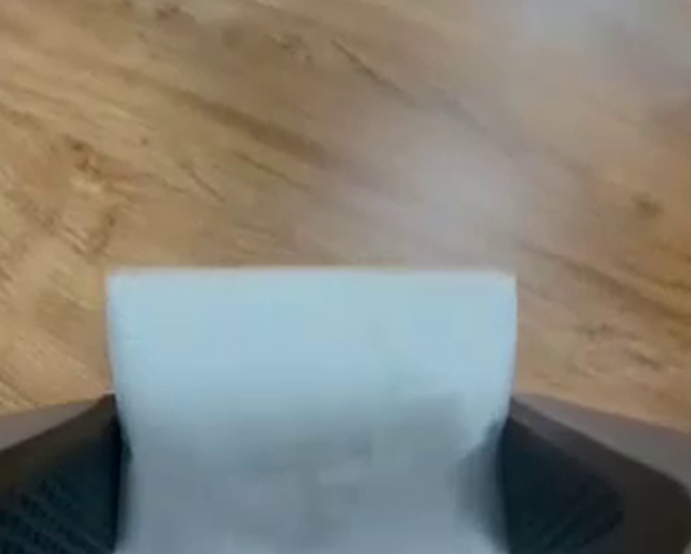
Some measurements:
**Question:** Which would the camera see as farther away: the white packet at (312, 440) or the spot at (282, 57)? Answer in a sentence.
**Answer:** Given the white packet at (312, 440) and the spot at (282, 57), the farther one from the lens is the spot at (282, 57).

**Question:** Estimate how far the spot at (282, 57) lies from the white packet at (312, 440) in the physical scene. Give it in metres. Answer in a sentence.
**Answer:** The distance of the white packet at (312, 440) from the spot at (282, 57) is about 0.183 metres.

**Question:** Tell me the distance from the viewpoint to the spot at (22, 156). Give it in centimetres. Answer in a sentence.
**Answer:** The camera is separated from the spot at (22, 156) by 17.0 centimetres.

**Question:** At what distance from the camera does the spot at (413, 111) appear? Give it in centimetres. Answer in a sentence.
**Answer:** Along the camera's viewing axis, the spot at (413, 111) is 18.7 centimetres out.

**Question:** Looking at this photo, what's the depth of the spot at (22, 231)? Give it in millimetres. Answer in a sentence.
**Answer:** The camera is separated from the spot at (22, 231) by 167 millimetres.

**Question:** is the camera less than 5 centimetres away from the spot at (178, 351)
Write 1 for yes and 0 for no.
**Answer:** 0

